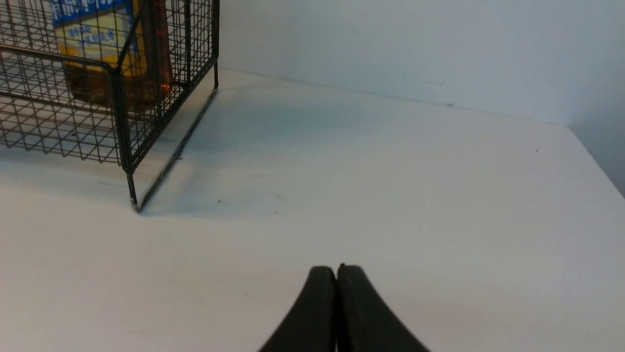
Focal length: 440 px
- At which pixel can you see the rack, and how far away, in cm? Answer "skip" if you can't see it.
- <122, 113>, 31 centimeters
- How far from the camera would you say point <197, 118> is? No need to be exact. Answer in a sentence.
- The camera is separated from point <197, 118> by 47 centimeters.
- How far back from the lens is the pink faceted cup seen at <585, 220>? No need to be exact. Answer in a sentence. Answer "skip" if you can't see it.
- skip
